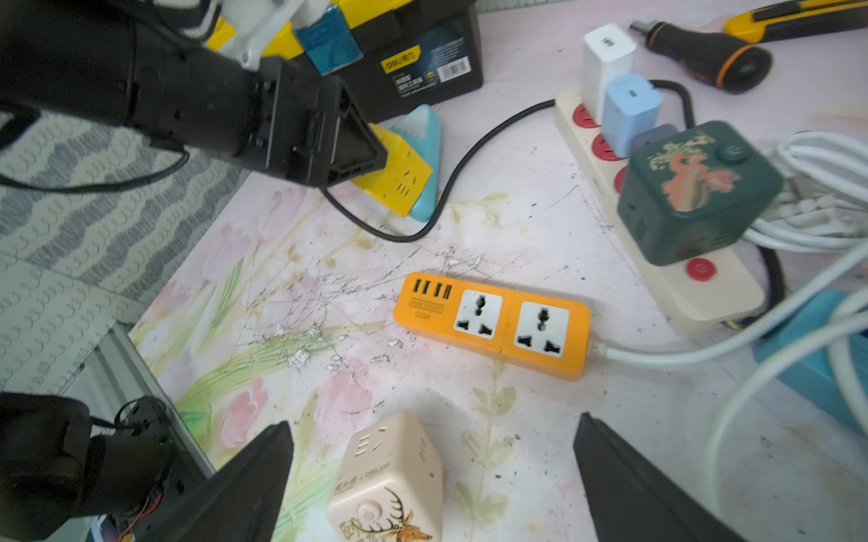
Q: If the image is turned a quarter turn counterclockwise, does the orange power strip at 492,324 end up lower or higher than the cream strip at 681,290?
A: Lower.
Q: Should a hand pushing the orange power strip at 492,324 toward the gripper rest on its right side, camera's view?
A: Yes.
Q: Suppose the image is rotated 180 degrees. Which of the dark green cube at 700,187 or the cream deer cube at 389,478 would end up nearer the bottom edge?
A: The dark green cube.
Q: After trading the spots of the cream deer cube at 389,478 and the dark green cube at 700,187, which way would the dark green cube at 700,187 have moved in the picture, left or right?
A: Left.
